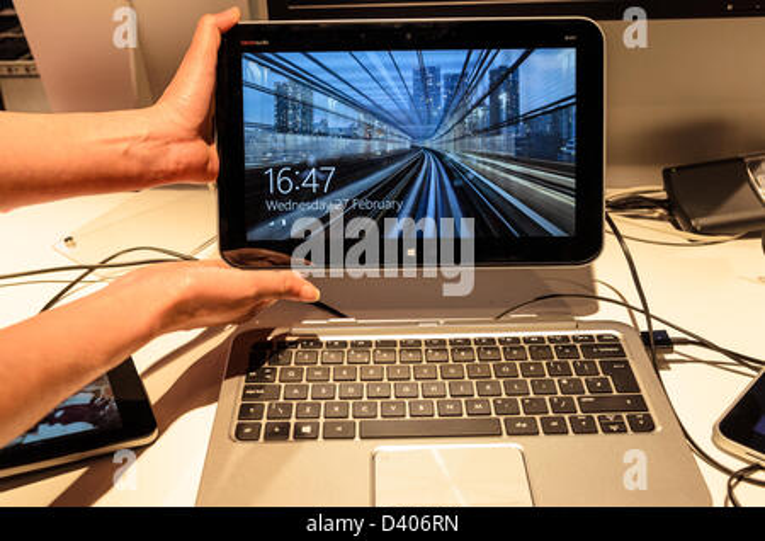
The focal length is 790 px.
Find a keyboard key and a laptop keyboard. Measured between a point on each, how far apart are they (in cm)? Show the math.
Keyboard key: pixel (429, 427), depth ≈ 50.0 cm
Laptop keyboard: pixel (439, 388), depth ≈ 52.1 cm
Difference in the image plane ≈ 2.3 cm
Depth difference = 52.1 − 50.0 = 2.1 cm
Straight-line distance = √(difference in the image plane² + depth difference²) = √(2.3² + 2.1²) = 3.1 cm
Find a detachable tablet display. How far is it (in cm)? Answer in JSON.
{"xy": [412, 140], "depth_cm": 60.6}
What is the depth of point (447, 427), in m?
0.499
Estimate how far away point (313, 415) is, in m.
0.507
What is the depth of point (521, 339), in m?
0.553
